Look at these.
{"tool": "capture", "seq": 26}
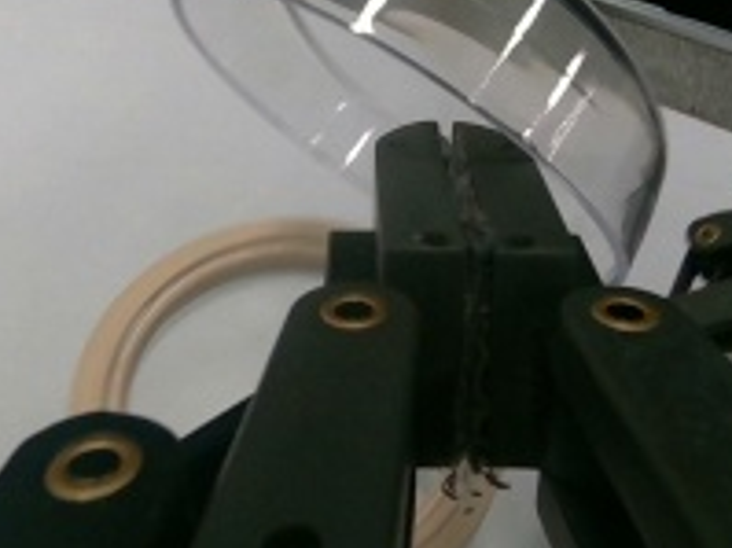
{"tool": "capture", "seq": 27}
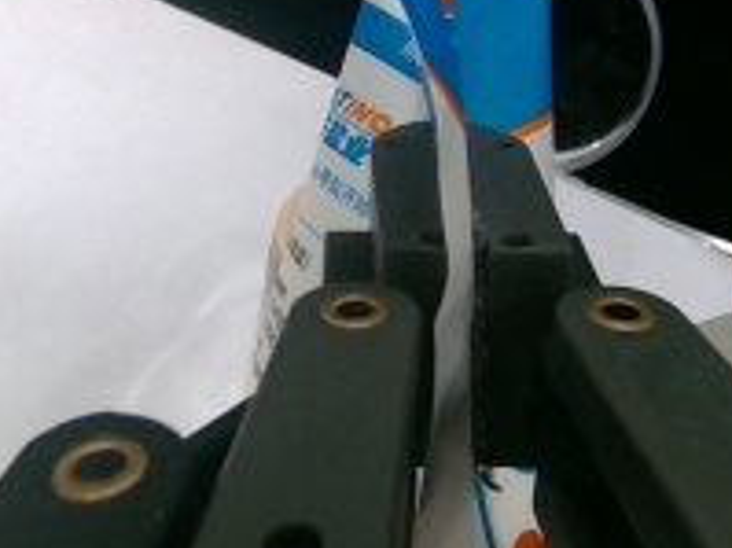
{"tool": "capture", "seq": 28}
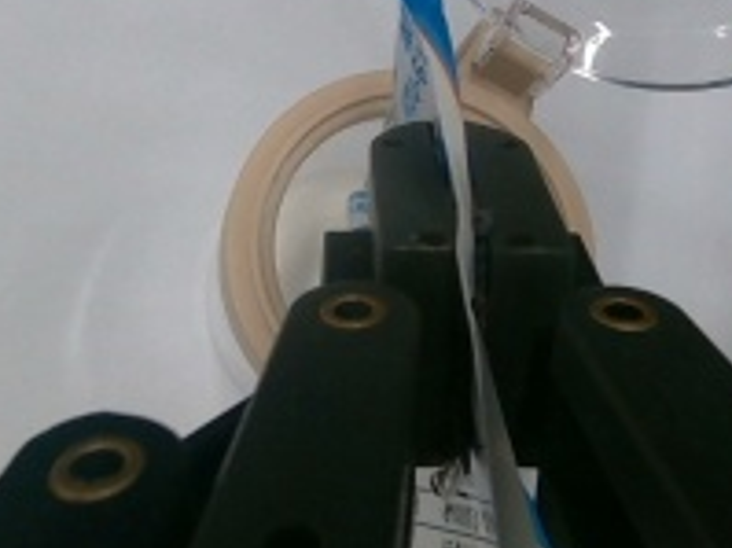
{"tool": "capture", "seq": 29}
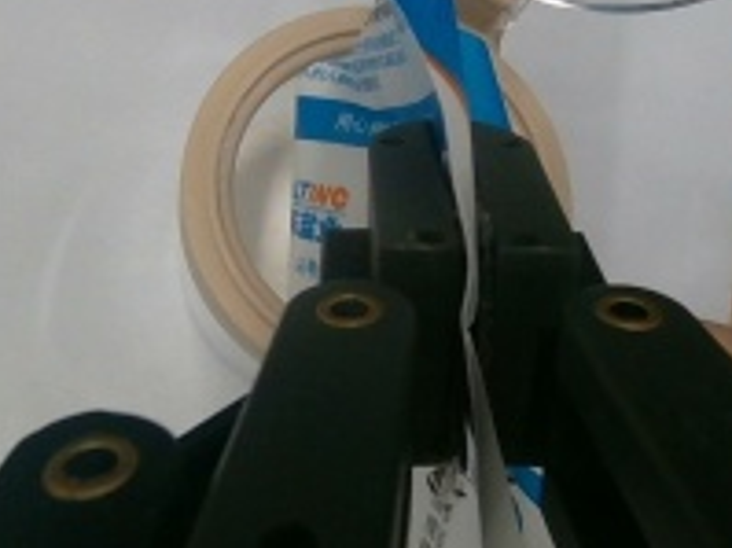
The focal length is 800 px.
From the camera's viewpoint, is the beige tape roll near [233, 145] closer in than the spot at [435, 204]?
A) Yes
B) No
B
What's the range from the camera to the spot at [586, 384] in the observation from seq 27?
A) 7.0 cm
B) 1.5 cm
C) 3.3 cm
A
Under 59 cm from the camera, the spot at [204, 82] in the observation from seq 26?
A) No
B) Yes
B
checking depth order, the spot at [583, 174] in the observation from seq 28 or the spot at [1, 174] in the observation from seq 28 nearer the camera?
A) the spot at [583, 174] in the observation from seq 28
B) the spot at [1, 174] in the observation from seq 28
B
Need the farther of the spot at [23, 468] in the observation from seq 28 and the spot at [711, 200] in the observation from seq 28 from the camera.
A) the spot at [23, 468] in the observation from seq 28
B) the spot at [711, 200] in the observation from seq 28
B
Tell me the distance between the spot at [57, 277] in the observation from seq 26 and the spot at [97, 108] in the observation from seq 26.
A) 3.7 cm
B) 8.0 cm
B
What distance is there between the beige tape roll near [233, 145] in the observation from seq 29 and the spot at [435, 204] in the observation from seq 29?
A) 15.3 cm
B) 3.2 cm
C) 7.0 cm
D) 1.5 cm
C
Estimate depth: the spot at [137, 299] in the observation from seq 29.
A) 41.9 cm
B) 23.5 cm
B
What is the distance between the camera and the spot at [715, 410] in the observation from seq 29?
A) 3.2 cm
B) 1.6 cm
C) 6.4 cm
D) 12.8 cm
C
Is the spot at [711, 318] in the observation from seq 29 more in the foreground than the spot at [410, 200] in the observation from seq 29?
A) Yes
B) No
B
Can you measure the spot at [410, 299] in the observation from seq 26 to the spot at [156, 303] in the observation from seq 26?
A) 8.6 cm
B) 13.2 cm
A
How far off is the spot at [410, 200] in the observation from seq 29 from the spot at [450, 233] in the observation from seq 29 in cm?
0.9 cm
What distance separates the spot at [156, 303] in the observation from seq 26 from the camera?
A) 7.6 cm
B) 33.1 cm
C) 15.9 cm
C
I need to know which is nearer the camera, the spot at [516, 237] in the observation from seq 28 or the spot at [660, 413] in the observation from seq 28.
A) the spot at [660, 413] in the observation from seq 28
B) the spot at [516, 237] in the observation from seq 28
A
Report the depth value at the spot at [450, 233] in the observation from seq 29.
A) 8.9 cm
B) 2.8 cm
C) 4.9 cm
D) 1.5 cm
A
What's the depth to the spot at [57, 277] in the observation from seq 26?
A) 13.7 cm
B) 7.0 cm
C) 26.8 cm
C
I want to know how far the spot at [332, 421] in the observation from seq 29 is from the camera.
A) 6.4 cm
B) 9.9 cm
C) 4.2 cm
A
